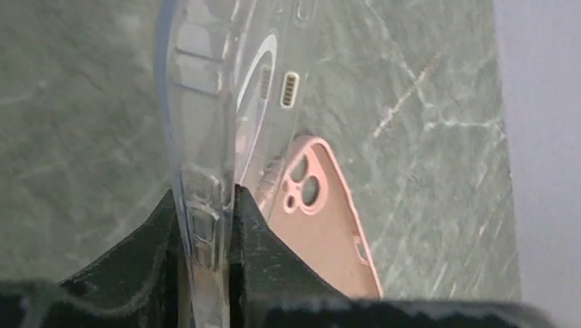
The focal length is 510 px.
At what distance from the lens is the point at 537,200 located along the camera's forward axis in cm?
59.8

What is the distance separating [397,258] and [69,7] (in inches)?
11.65

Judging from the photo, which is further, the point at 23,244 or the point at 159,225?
the point at 23,244

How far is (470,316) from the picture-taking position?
3.6cm

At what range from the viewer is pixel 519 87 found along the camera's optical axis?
51.5 centimetres

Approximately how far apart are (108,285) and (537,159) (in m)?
0.56

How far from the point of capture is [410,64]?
1.155ft

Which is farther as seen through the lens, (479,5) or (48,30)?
(479,5)

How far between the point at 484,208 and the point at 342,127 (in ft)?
0.95

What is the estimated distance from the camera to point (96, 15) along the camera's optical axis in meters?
0.16

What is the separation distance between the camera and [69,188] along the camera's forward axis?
0.17 m

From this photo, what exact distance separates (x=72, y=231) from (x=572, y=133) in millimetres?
495

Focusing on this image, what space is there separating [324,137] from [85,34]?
0.15m

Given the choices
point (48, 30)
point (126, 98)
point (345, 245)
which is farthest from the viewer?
point (345, 245)

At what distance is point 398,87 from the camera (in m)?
0.34

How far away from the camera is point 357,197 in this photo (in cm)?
32.2

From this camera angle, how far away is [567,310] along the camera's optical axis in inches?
27.17

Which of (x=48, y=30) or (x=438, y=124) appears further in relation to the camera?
(x=438, y=124)

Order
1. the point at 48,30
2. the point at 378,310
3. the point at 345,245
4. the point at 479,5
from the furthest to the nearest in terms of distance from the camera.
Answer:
1. the point at 479,5
2. the point at 345,245
3. the point at 48,30
4. the point at 378,310

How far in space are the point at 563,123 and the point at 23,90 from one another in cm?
50.5

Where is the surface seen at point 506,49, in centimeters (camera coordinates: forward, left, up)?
(49.5, -20.1, 10.8)

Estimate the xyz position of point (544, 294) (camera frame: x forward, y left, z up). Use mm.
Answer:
(693, -320, -164)

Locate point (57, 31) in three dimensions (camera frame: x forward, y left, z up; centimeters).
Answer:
(15.2, 7.4, 4.2)
